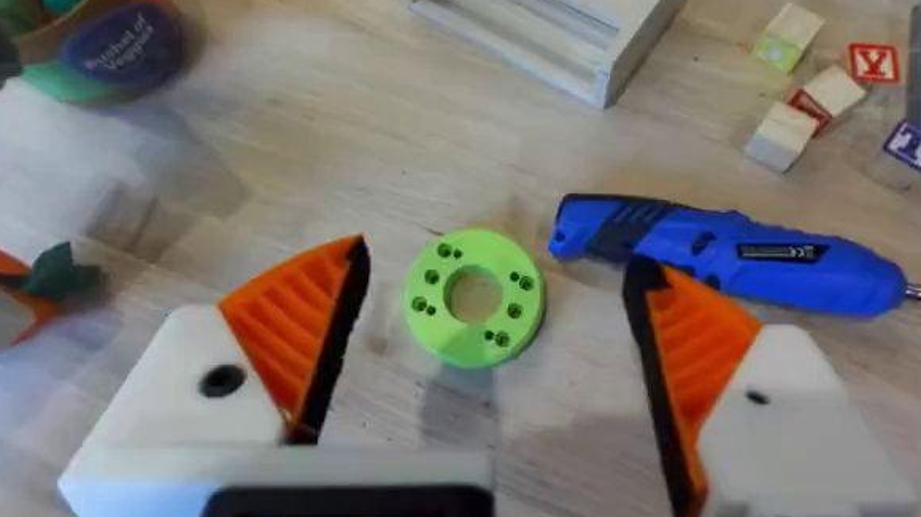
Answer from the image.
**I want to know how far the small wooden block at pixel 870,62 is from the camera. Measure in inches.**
around 15.2 inches

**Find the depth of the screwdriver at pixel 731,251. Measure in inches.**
around 13.1 inches

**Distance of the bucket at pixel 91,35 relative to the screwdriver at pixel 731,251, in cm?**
around 43.1 centimetres

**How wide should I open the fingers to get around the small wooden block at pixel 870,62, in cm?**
around 3.2 centimetres

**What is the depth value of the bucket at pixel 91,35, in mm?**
around 386 millimetres

